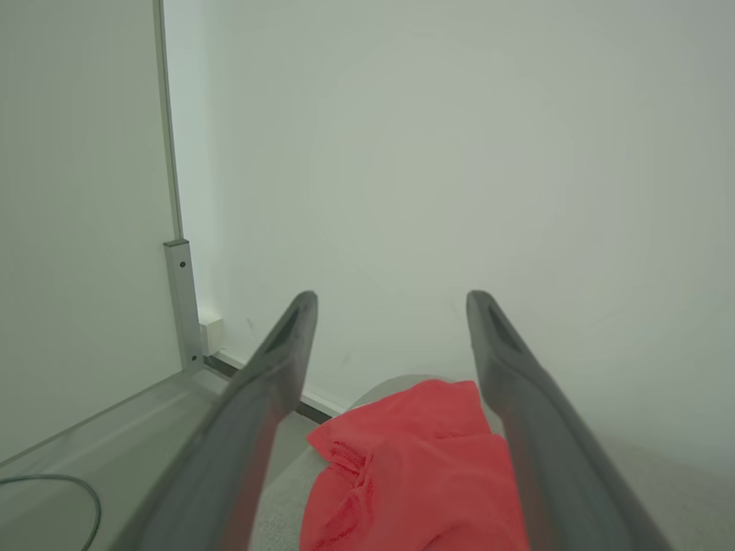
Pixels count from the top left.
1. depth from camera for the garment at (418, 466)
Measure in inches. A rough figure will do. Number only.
8
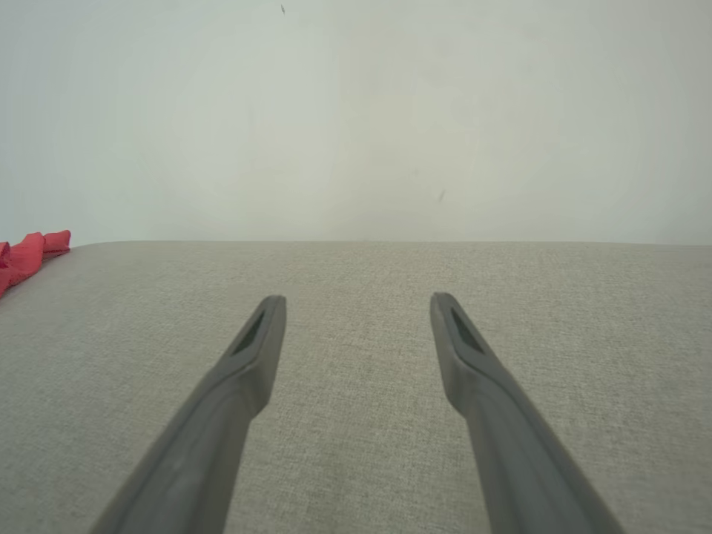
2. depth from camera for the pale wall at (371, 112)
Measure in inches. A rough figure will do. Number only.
19
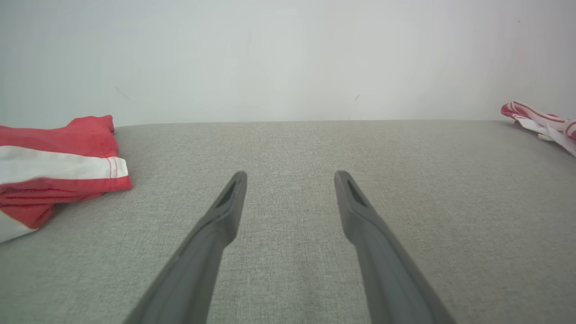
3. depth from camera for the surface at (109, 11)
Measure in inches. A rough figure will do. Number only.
17
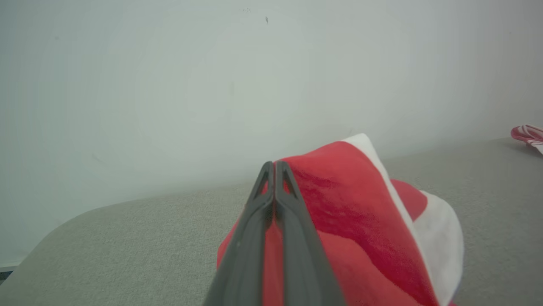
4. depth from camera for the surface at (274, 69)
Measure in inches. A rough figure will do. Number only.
16
